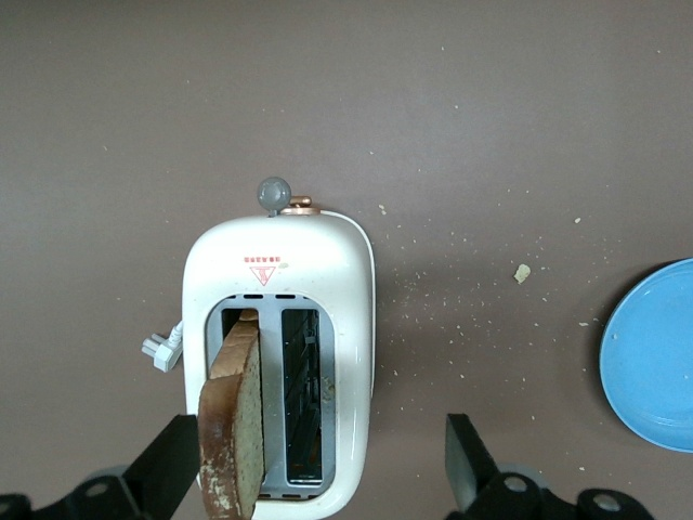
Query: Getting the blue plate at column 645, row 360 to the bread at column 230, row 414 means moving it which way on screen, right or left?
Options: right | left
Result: left
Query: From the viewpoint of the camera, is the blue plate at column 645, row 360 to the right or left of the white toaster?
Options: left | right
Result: right
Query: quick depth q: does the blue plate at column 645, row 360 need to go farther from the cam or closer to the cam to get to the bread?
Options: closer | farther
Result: closer
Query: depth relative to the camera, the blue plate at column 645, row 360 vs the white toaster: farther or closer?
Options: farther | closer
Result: farther
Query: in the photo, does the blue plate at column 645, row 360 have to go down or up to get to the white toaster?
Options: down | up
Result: up
